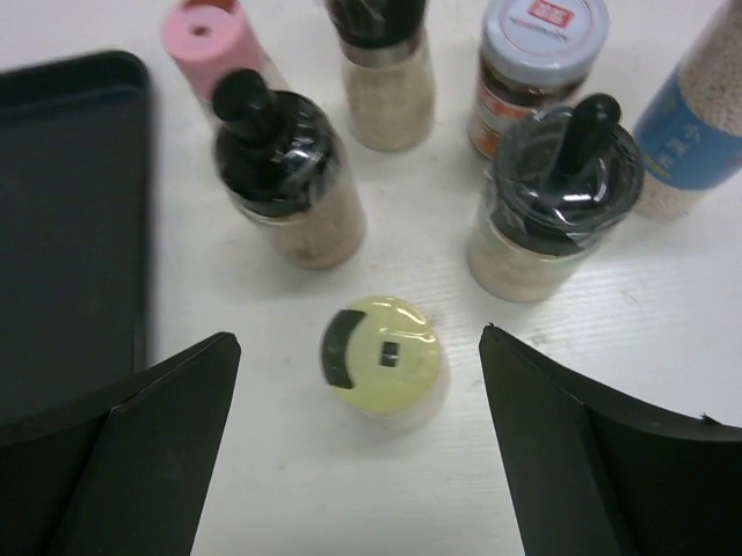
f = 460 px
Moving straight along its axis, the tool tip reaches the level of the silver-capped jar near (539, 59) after 14.5 centimetres.
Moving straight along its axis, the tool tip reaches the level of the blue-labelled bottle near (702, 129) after 10.8 centimetres.
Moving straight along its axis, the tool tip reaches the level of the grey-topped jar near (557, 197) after 6.1 centimetres.
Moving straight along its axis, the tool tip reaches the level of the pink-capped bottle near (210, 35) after 16.9 centimetres.
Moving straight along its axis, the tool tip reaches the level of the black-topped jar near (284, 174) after 8.8 centimetres.
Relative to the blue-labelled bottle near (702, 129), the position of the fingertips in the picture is lower.
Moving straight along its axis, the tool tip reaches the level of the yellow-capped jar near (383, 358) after 1.0 centimetres.
